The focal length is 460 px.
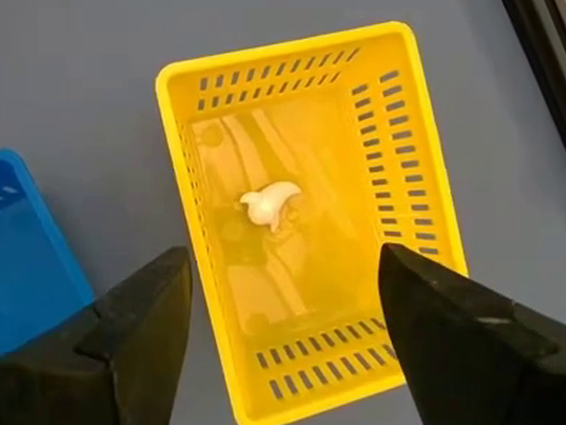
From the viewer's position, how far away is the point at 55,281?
0.22 metres

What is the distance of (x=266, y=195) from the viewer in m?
0.23

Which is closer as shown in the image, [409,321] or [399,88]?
[409,321]

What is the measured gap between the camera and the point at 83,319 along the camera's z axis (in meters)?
0.07

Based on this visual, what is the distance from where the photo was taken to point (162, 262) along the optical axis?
94 millimetres

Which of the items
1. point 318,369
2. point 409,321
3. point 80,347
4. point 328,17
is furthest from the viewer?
point 328,17

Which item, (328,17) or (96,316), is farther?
(328,17)

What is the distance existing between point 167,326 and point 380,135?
18.0 centimetres

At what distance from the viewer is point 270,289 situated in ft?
0.81

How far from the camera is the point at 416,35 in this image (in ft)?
0.87

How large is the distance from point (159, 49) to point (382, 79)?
0.11 metres

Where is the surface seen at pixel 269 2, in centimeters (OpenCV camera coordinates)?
(-0.7, -11.3, 24.4)

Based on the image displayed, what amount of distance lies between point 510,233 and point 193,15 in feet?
0.72

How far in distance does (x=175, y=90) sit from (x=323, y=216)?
0.349ft

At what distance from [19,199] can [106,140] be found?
0.165ft

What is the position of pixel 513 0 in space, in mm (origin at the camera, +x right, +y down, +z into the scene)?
(133, -123, 275)

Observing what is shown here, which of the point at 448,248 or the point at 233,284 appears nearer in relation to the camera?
the point at 448,248

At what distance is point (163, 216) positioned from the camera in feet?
0.76

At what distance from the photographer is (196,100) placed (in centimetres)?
20.9

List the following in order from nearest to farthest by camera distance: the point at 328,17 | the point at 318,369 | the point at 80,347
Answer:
1. the point at 80,347
2. the point at 318,369
3. the point at 328,17

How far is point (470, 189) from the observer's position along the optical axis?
277 millimetres

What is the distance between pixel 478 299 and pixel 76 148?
0.658 feet

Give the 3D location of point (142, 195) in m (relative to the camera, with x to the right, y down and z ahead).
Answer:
(-0.072, -0.009, 0.230)
